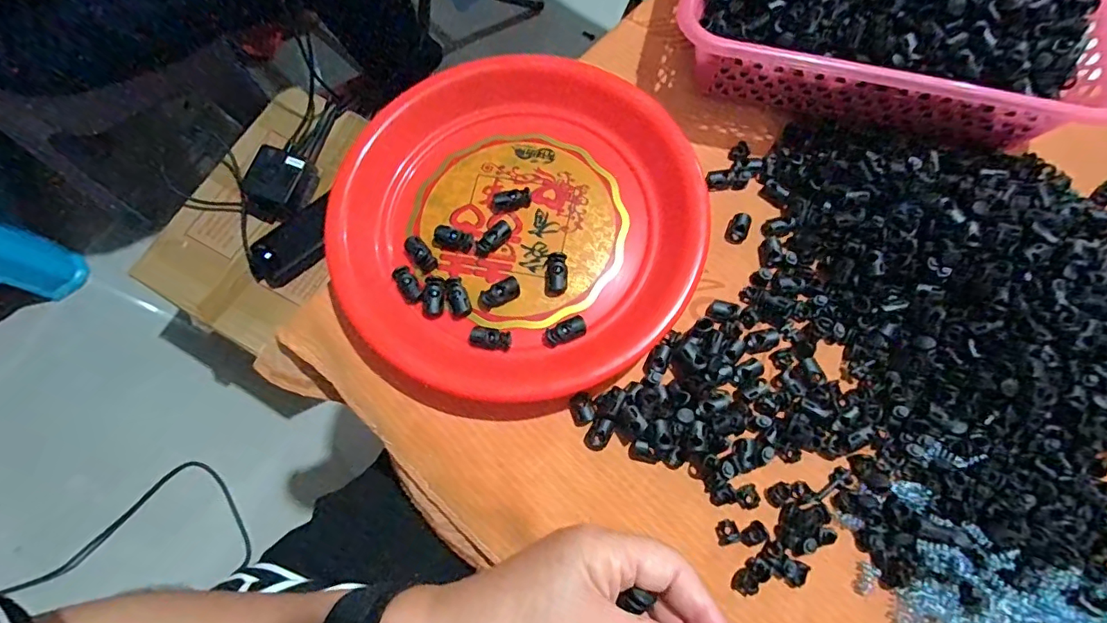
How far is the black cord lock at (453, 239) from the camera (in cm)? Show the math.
Edge pixels: (433, 235), (474, 242)
Actual size: about 3.0 cm
Size in pixels = sqrt((474 - 433)^2 + (242 - 235)^2) = 42 px
Focal length: about 520 px
Distance from the camera = focal length * actual size / size in pixels = 520 * 3.0 / 42 = 37.1 cm
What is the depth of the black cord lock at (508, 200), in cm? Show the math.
Edge pixels: (490, 205), (531, 196)
Actual size: about 3.1 cm
Size in pixels = sqrt((531 - 490)^2 + (205 - 196)^2) = 42 px
Distance from the camera = focal length * actual size / size in pixels = 520 * 3.1 / 42 = 38.4 cm
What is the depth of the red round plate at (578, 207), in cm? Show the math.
Edge pixels: (324, 229), (711, 229)
Actual size: about 28.1 cm
Size in pixels = 711 - 324 = 387 px
Distance from the camera = focal length * actual size / size in pixels = 520 * 28.1 / 387 = 37.8 cm
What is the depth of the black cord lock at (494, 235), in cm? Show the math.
Edge pixels: (477, 252), (510, 224)
Actual size: about 3.1 cm
Size in pixels = sqrt((510 - 477)^2 + (252 - 224)^2) = 43 px
Distance from the camera = focal length * actual size / size in pixels = 520 * 3.1 / 43 = 37.5 cm
